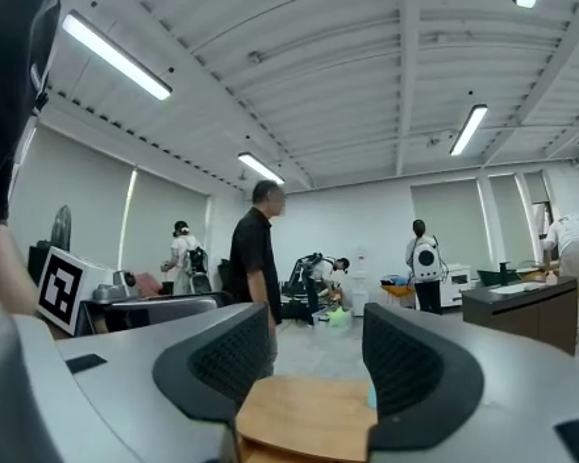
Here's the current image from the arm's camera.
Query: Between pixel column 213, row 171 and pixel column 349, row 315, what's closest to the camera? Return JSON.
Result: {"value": "pixel column 349, row 315"}
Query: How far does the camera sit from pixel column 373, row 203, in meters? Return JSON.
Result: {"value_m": 3.81}
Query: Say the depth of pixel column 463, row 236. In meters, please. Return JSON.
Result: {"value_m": 3.02}
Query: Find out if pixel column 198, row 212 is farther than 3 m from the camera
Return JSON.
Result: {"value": true}
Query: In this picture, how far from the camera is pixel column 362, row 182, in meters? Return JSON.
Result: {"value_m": 3.79}
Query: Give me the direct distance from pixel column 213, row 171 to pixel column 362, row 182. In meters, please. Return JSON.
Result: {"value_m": 3.09}
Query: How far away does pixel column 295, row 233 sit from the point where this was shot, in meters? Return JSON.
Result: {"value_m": 4.42}
